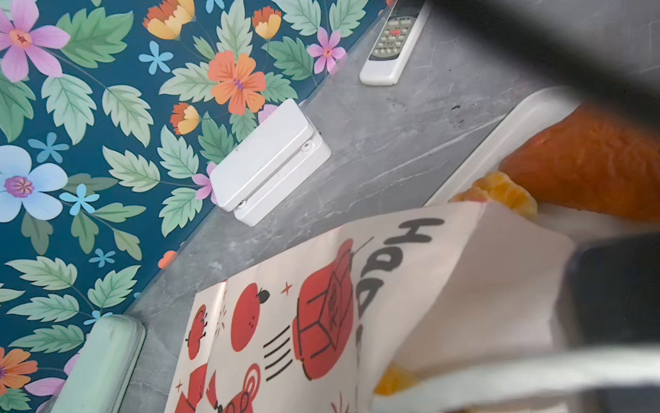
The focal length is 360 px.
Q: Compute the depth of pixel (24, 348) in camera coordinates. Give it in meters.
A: 0.521 meters
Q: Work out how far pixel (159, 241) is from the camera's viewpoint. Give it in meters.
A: 0.547 meters
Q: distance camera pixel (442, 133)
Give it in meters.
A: 0.369 meters
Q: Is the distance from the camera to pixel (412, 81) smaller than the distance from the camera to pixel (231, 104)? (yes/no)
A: Yes
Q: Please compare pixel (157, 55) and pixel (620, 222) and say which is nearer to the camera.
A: Pixel (620, 222)
